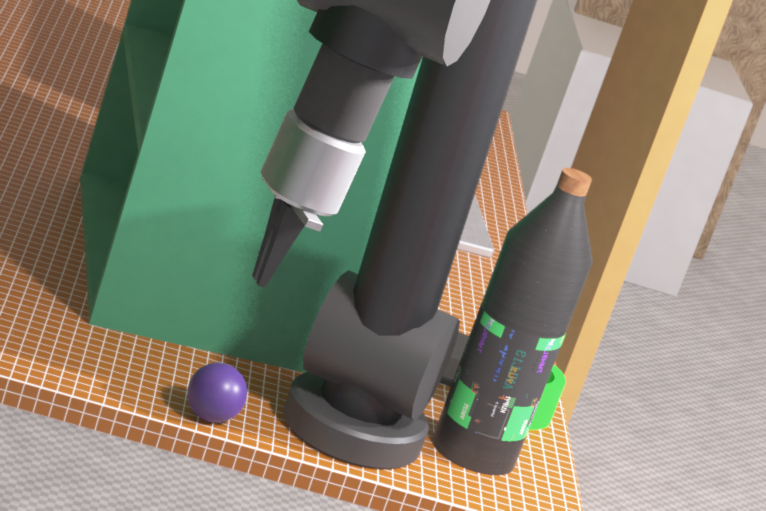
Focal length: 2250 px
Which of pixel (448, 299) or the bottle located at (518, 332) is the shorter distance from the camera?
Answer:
I'd say the bottle located at (518, 332).
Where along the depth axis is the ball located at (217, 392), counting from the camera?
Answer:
Approximately 2.11 metres.
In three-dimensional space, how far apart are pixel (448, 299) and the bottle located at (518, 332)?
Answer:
~0.46 metres
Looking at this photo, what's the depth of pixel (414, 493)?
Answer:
I'd estimate 2.14 metres.
